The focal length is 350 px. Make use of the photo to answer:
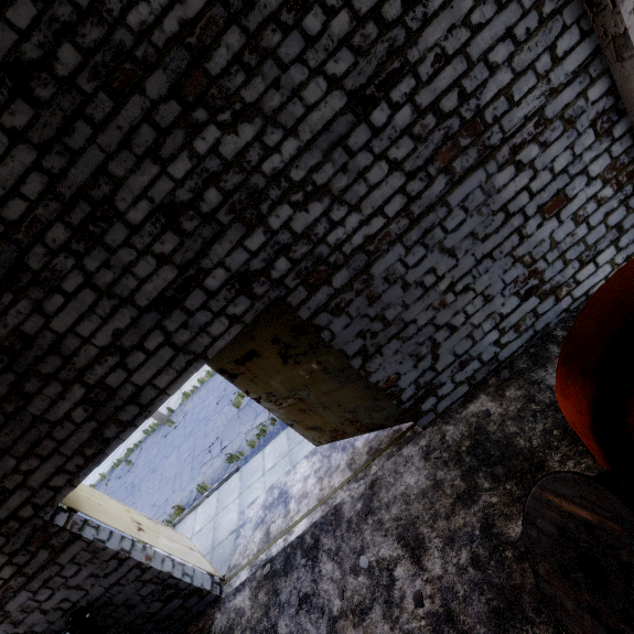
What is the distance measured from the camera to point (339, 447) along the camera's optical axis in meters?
8.44

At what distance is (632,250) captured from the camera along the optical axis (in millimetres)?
5922

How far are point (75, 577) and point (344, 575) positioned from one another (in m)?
4.99

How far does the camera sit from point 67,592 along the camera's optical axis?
22.2 feet

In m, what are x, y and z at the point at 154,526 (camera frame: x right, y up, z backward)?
(-3.98, -5.15, -8.86)

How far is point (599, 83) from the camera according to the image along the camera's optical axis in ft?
15.7

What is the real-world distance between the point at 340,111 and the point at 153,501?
1531 centimetres

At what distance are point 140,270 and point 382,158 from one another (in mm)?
3599

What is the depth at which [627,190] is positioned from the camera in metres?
5.48

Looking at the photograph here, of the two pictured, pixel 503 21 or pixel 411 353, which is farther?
pixel 411 353

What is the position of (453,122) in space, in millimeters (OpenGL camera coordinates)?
(1853, 2627, -4685)

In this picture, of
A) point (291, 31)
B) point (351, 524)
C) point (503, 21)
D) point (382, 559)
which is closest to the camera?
point (291, 31)

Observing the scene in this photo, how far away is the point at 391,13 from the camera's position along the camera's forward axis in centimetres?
411

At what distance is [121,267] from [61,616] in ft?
23.6

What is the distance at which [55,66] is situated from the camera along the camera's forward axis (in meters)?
3.82

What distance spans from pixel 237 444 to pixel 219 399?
4.31 metres

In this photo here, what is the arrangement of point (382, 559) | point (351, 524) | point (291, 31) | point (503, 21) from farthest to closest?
point (351, 524) → point (382, 559) → point (503, 21) → point (291, 31)

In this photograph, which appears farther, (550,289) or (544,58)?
(550,289)

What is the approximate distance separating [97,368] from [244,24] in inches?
192

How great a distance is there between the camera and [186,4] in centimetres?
379

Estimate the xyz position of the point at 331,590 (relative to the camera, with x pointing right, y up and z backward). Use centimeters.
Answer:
(24, -449, -591)

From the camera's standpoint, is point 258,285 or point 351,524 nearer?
point 258,285

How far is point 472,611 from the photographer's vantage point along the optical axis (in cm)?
442
